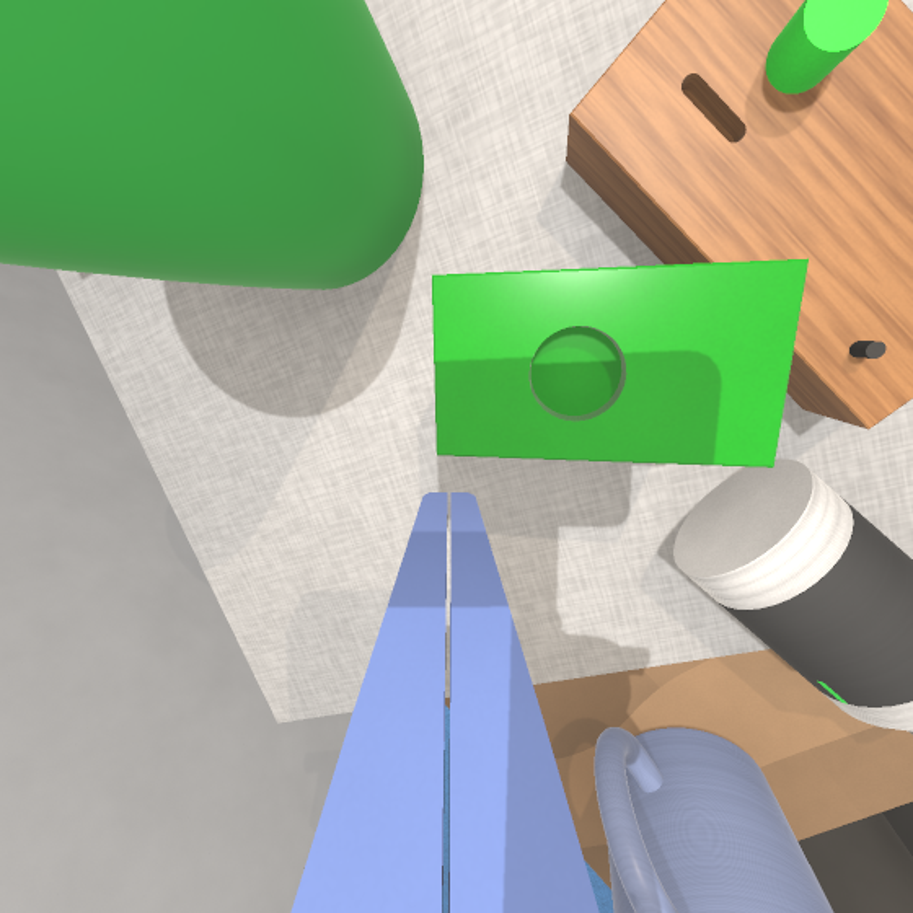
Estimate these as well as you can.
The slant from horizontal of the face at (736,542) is 90°.
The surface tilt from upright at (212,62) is 1°.
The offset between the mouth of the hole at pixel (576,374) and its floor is 7 mm.
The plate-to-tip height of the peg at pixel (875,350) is 7 mm.
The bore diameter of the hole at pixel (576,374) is 19 mm.
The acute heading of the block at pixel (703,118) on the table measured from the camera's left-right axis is 44°.
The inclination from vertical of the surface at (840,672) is 58°.
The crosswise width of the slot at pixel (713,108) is 5 mm.
